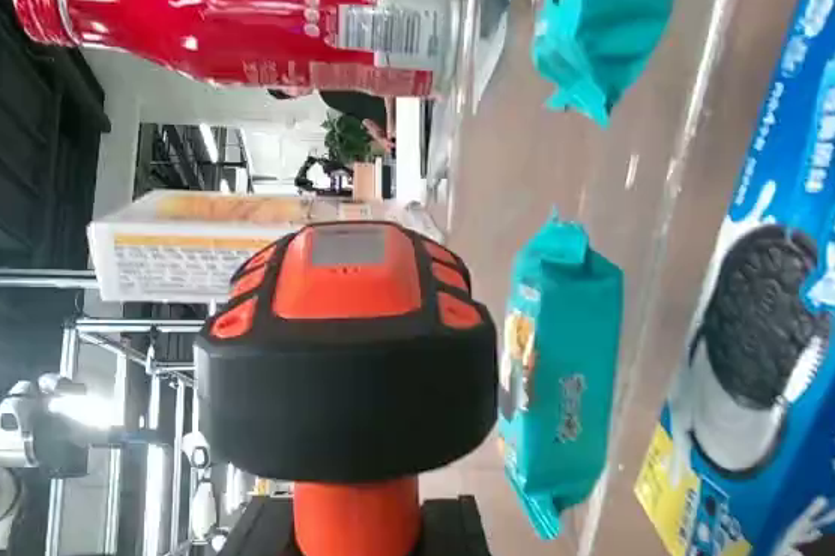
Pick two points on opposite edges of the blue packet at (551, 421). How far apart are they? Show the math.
Real size ~ 12.4 cm
Endpoints: (539, 536), (573, 223)
Size in pixels = sqrt((573 - 539)**2 + (536 - 223)**2) = 315 px
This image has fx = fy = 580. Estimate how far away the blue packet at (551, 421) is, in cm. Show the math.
Depth = focal length * real size / size in pixels = 580 * 12.4 / 315 = 22.8 cm
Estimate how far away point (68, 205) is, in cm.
504.1
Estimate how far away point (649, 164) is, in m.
0.371
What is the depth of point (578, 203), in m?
0.479
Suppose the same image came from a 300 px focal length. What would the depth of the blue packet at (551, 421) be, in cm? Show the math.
Depth = focal length * real size / size in pixels = 300 * 12.4 / 315 = 11.8 cm
